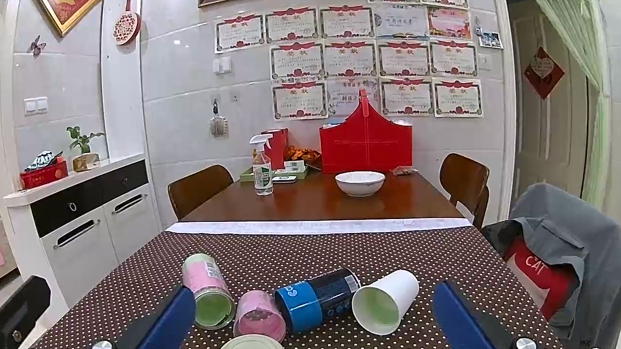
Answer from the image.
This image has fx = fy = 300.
<question>If this image loads line by line from the bottom up, which of the pink-green cup seen at (x=209, y=292) or the spray bottle seen at (x=263, y=167) appears on screen first?</question>
<answer>The pink-green cup.</answer>
<question>Trimming the picture strip by strip from its bottom, does the pink cup seen at (x=259, y=315) survive longer than the spray bottle seen at (x=263, y=167)?</question>
<answer>No.</answer>
<question>A time-of-flight sensor at the camera times light round trips. Which gives the shorter round trip: the spray bottle seen at (x=263, y=167) or the pink-green cup seen at (x=209, y=292)?</question>
<answer>The pink-green cup.</answer>
